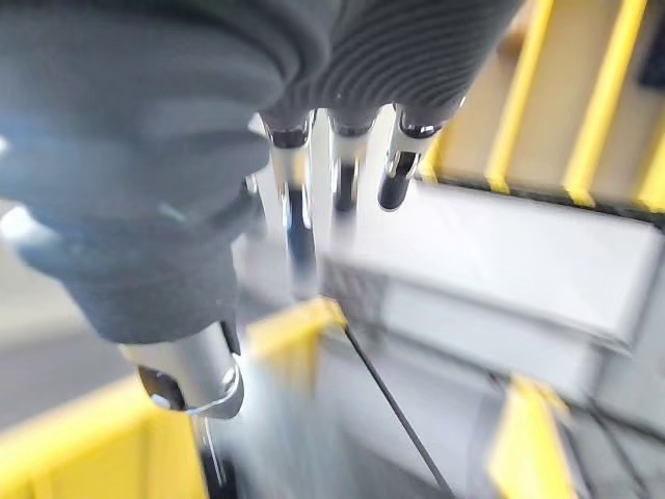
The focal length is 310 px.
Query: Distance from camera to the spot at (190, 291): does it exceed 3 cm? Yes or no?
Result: Yes.
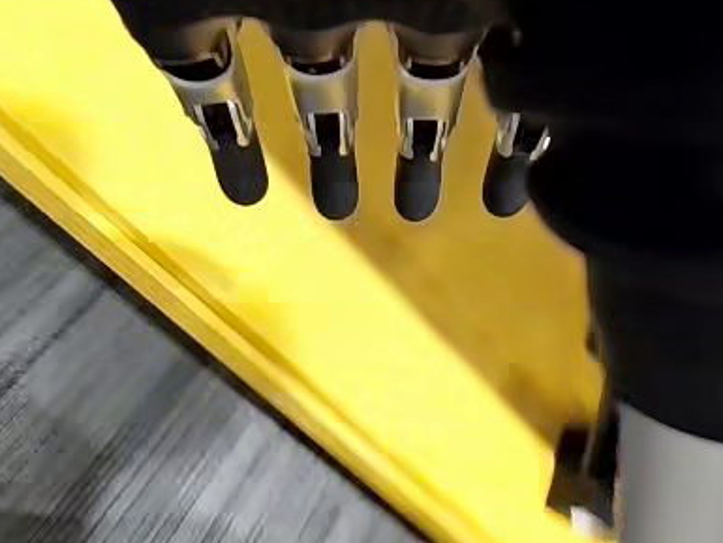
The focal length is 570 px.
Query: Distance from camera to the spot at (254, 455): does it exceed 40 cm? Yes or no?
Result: Yes.
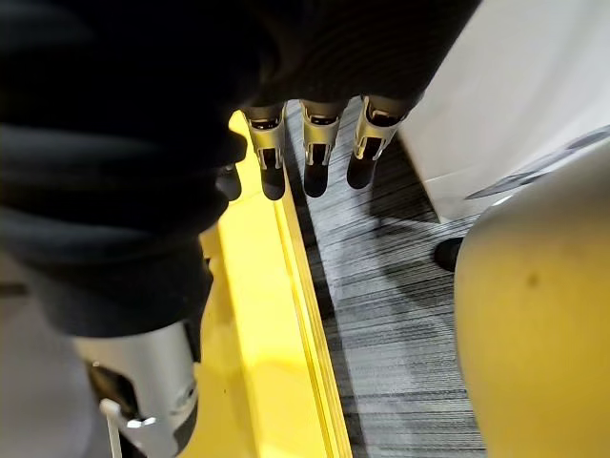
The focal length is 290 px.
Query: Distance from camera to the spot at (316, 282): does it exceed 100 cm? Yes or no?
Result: No.
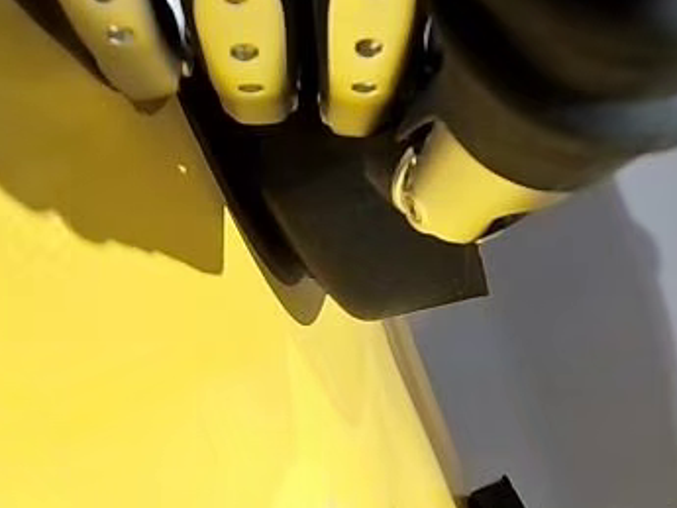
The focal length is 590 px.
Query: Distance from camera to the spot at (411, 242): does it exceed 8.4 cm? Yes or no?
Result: Yes.
